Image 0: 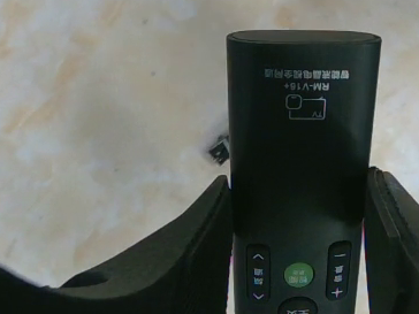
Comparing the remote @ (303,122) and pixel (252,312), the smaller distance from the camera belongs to the remote @ (303,122).
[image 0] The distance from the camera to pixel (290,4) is 261 millimetres.
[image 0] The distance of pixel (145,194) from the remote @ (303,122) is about 151 millimetres.
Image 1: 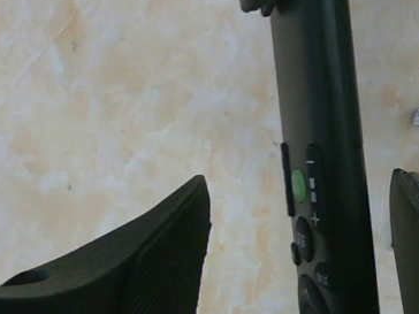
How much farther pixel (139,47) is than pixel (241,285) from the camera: 47 millimetres.
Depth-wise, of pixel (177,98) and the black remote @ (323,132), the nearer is the black remote @ (323,132).
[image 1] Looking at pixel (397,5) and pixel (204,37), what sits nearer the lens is pixel (397,5).
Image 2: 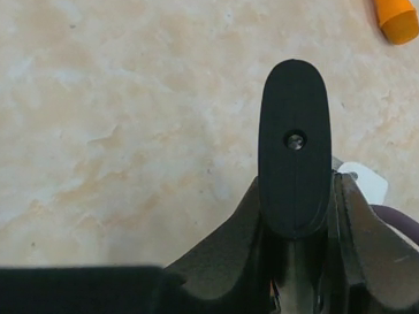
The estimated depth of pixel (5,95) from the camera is 364 millimetres.
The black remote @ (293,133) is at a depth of 102 millimetres.
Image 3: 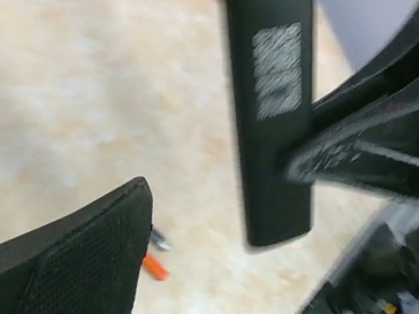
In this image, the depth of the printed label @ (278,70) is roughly 211 millimetres.
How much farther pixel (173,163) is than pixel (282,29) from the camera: 316 millimetres.
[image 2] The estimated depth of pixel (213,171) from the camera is 430 millimetres.
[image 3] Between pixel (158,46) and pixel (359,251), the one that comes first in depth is pixel (158,46).
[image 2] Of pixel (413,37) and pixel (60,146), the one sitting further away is pixel (413,37).
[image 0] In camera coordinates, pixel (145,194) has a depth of 264 millimetres.
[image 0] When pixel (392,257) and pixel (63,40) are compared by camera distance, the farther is pixel (63,40).
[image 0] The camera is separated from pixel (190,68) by 259 millimetres.
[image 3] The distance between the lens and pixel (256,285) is 537 millimetres.
